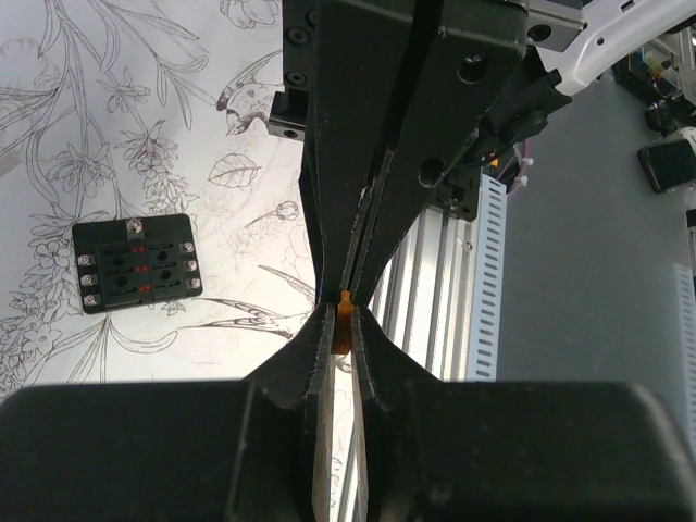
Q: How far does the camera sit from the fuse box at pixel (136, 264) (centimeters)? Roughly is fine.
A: about 32cm
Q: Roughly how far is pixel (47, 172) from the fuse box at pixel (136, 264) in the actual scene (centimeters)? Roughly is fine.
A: about 10cm
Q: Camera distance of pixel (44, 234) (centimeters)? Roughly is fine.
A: about 31cm
